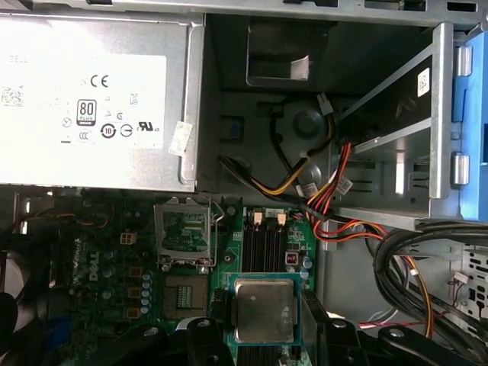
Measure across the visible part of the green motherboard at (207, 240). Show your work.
Actual size ≈ 21.5 cm
Edges: (65, 286), (291, 214)
Size in the image = sqrt((291 - 65)^2 + (286 - 214)^2) = 237 px
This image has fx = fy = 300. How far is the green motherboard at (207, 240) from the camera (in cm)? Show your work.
Distance = focal length * actual size / size in the image = 300 * 21.5 / 237 = 27.2 cm
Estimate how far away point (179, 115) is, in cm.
13.6
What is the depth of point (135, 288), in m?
0.266
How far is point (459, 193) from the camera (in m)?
0.134
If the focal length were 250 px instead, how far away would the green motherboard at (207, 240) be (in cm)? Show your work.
Distance = focal length * actual size / size in the image = 250 * 21.5 / 237 = 22.7 cm
